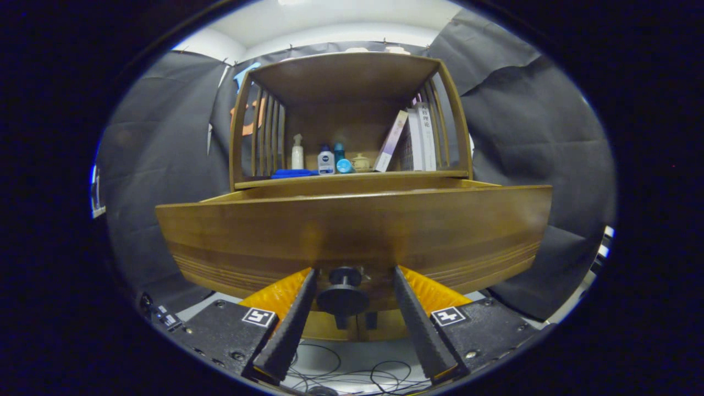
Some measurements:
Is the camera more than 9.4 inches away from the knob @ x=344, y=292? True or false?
false
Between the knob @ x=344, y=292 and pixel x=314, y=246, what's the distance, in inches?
2.0
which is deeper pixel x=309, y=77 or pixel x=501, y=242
pixel x=309, y=77
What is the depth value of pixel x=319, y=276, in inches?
5.6
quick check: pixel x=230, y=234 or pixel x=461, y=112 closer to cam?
pixel x=230, y=234
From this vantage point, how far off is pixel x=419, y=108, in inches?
18.8
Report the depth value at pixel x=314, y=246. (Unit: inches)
5.4
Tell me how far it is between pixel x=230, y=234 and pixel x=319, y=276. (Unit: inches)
3.8
